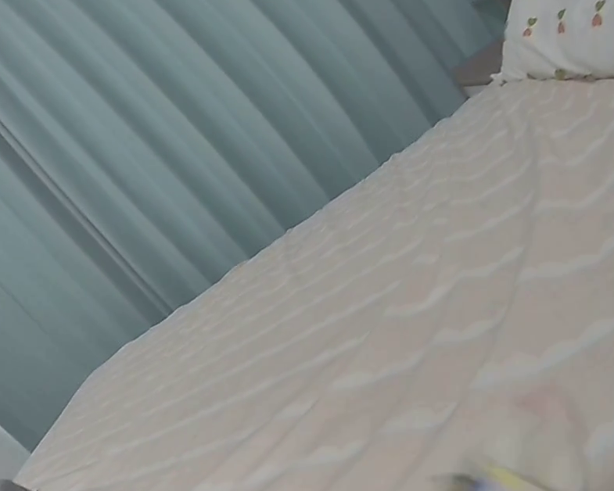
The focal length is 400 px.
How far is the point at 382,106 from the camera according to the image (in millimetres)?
1292

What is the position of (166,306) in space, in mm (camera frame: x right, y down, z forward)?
(-560, 239, 1547)

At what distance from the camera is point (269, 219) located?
1.419 metres

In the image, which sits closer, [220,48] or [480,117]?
[480,117]

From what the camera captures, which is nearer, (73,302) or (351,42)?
(351,42)

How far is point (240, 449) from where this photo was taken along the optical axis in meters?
0.367

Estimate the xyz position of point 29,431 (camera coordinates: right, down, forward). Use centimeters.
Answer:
(-165.7, 109.4, 189.1)

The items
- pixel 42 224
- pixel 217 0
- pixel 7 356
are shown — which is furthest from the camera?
pixel 7 356

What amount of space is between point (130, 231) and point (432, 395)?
55.10 inches

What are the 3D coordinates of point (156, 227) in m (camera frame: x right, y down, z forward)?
(-0.549, -0.077, 1.443)

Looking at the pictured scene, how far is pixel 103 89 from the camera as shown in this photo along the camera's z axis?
4.186 ft

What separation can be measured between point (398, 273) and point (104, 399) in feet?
2.715

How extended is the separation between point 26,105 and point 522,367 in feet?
5.516

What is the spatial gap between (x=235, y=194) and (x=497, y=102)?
0.877 metres

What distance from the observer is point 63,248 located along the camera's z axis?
147.6 cm

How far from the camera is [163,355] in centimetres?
88.3

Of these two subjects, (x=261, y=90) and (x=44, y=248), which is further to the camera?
(x=44, y=248)

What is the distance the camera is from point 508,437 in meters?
0.214

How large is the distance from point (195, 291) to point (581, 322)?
1.416m

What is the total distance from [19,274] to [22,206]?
1.125ft

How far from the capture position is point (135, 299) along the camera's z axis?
1537mm

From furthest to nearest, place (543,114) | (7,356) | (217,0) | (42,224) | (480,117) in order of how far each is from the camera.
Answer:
(7,356) → (42,224) → (217,0) → (480,117) → (543,114)

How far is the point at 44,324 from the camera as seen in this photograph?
162.1cm
